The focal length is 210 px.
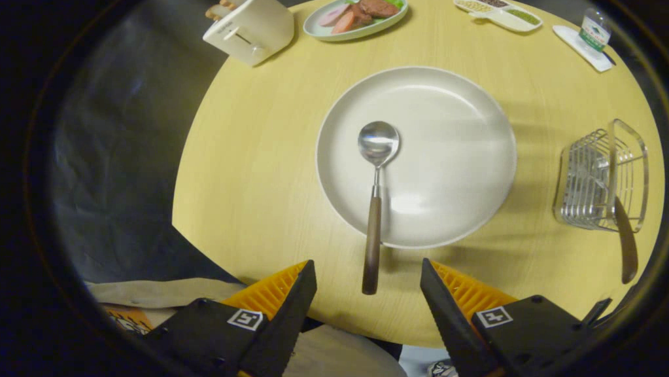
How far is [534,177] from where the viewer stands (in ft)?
0.503

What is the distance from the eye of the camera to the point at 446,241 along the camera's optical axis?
163 mm

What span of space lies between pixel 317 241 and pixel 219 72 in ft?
2.086

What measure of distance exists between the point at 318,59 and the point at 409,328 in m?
0.481

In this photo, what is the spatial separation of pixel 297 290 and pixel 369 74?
300 mm

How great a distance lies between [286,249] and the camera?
28.5 cm

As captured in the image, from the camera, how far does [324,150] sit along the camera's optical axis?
0.241 m

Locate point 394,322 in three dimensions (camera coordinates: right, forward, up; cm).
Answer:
(6.5, 20.9, -19.1)

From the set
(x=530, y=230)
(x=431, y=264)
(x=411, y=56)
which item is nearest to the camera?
(x=431, y=264)

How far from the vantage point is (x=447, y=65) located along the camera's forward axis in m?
0.211

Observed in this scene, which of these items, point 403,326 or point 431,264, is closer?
point 431,264

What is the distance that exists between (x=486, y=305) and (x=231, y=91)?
0.579 metres

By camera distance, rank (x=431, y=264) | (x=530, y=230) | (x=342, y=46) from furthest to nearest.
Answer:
(x=342, y=46), (x=530, y=230), (x=431, y=264)

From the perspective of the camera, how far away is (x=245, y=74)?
0.409m

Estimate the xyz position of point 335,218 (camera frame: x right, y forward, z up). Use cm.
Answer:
(0.0, 25.2, -4.0)

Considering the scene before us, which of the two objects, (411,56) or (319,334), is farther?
(411,56)

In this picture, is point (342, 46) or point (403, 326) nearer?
point (403, 326)

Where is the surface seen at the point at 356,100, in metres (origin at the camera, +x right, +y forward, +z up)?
(0.022, 0.238, 0.121)

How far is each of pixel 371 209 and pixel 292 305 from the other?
0.129 meters

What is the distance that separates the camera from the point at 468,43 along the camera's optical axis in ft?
0.647

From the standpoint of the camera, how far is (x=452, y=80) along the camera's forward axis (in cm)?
18.2

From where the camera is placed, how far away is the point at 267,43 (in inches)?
12.57

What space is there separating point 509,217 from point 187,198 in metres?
0.628
